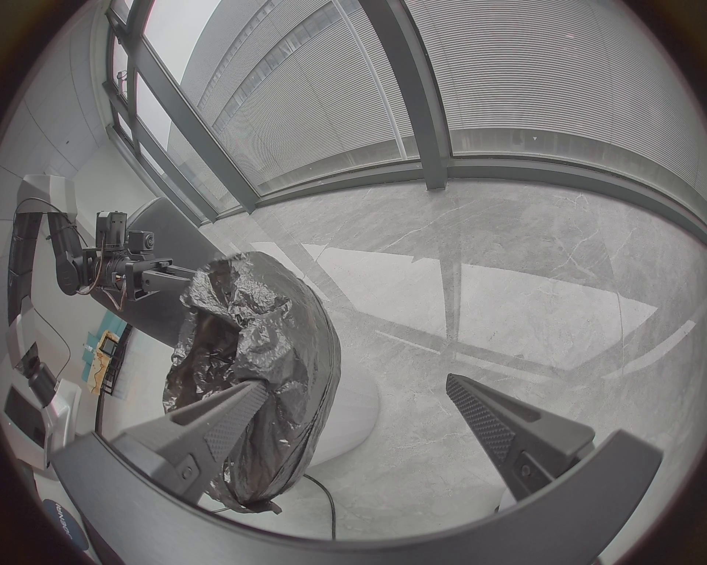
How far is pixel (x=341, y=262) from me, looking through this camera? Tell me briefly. Looking through the camera, pixel (x=341, y=262) is about 0.549 meters away.
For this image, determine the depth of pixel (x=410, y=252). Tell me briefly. Along the camera's viewing axis, pixel (x=410, y=252) is 0.458 meters out.
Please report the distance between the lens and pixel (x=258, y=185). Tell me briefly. The distance from the camera to pixel (x=258, y=185) is 1.309 meters.
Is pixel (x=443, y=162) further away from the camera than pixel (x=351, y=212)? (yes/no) No
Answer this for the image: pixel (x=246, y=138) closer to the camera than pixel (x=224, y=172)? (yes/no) Yes
